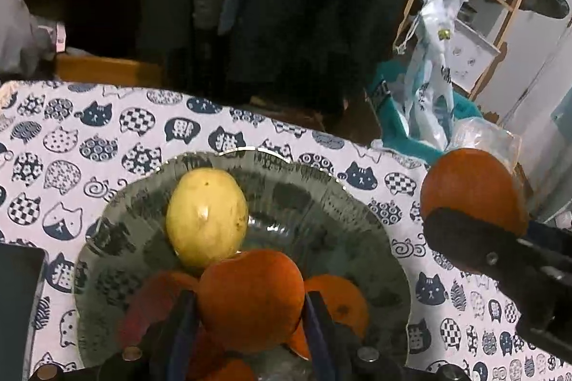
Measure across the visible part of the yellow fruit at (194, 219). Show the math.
Actual size ≈ 6.3 cm
Endpoints: (166, 232), (244, 198)
Size in pixels = √((244 − 166)² + (232 − 198)²) = 85 px
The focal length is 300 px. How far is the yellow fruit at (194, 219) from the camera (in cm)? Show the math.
Distance from the camera = focal length × actual size ÷ size in pixels = 300 × 6.3 ÷ 85 = 22.2 cm
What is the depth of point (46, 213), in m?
0.234
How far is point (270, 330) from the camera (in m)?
0.105
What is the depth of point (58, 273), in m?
0.214
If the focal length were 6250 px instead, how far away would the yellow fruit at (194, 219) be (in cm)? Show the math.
Distance from the camera = focal length × actual size ÷ size in pixels = 6250 × 6.3 ÷ 85 = 463.2 cm
